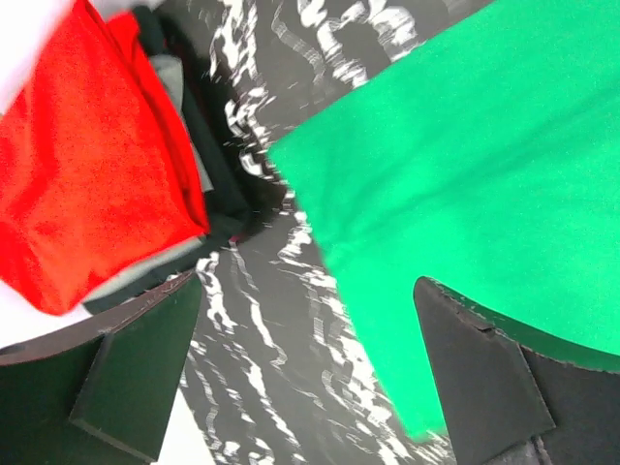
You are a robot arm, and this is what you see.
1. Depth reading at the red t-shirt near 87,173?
about 31.9 cm
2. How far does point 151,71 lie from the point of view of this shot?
about 31.4 cm
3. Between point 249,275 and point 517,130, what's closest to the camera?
point 517,130
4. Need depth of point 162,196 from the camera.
about 29.8 cm
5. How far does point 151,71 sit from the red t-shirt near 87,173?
about 10.3 cm
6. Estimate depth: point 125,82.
about 30.0 cm
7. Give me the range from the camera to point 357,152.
about 34.0 cm
